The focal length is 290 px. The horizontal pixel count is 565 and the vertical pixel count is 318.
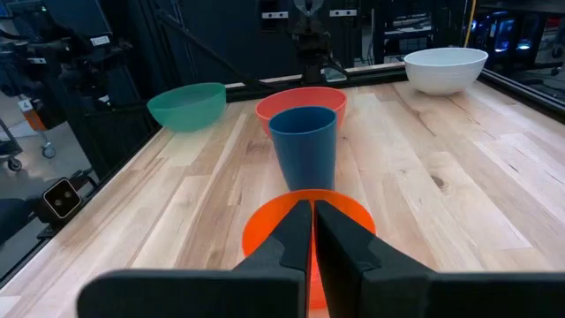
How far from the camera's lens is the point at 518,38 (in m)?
3.248

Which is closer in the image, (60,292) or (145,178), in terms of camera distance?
(60,292)

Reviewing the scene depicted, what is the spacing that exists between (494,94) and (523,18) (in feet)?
12.256

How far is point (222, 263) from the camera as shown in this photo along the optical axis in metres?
0.294

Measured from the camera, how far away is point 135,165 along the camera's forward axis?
516 mm

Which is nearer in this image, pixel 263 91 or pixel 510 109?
pixel 510 109

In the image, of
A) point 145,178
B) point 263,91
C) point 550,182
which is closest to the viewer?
point 550,182

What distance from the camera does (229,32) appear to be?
4.656 ft

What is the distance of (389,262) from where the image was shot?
2.41 inches

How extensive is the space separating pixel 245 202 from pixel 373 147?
221 millimetres

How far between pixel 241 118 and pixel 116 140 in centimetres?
50.3

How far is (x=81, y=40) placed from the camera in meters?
0.662

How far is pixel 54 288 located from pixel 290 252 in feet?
1.160

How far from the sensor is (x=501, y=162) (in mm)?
371

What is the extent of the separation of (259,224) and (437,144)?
0.308 m

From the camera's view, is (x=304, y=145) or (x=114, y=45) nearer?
(x=304, y=145)

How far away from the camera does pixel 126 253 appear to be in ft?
1.074

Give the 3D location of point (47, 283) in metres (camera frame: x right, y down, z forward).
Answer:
(-0.254, 0.130, 0.305)

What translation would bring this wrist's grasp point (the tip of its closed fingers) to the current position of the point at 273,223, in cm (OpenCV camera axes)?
(-2.1, 4.6, 18.8)

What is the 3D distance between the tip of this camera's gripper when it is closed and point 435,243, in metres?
0.226

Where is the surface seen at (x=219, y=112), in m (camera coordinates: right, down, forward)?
(-0.143, -0.109, 0.640)

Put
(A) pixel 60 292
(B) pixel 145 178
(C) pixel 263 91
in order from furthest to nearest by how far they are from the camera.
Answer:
(C) pixel 263 91 > (B) pixel 145 178 > (A) pixel 60 292

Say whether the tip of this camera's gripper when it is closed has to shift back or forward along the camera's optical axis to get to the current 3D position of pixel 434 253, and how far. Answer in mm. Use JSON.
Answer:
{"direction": "forward", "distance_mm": 157}

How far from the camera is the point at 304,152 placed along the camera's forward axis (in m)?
0.307

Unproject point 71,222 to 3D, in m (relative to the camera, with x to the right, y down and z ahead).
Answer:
(-0.295, 0.084, 0.393)

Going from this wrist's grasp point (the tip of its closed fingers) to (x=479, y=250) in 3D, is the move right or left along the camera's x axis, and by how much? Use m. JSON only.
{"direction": "right", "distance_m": 0.172}

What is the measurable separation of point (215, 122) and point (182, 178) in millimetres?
226
